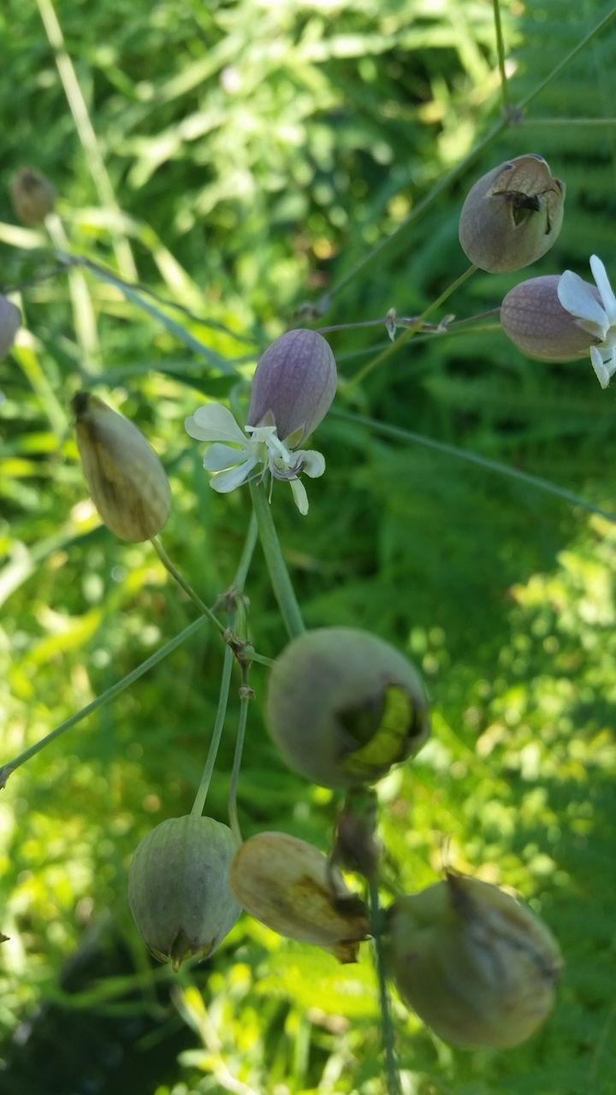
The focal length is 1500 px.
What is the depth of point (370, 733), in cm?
11.3
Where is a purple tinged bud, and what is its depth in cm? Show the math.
Location: (344, 707)
Edges: (276, 660), (414, 753)
Span in the image = sqrt((414 - 276)^2 + (753 - 660)^2) = 166 px
Actual span: about 1.3 cm
Distance from the camera = focal length * actual span / span in the image = 1500 * 1.3 / 166 = 11.7 cm
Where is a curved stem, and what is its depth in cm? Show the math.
Location: (215, 734)
Edges: (198, 817), (230, 648)
Span in the image = sqrt((230 - 198)^2 + (817 - 648)^2) = 172 px
Actual span: about 1.7 cm
Distance from the camera = focal length * actual span / span in the image = 1500 * 1.7 / 172 = 14.8 cm
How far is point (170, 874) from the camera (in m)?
0.139
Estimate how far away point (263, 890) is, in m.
0.126
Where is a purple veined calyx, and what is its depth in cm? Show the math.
Location: (273, 419)
Edges: (222, 492), (323, 339)
Span in the image = sqrt((323 - 222)^2 + (492 - 339)^2) = 183 px
Actual span: about 1.8 cm
Distance from the camera = focal length * actual span / span in the image = 1500 * 1.8 / 183 = 14.8 cm
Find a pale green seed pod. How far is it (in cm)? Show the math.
Location: (471, 961)
Edges: (399, 898), (541, 1021)
Span in the image = sqrt((541 - 399)^2 + (1021 - 898)^2) = 188 px
Actual span: about 1.4 cm
Distance from the camera = focal length * actual span / span in the image = 1500 * 1.4 / 188 = 11.2 cm
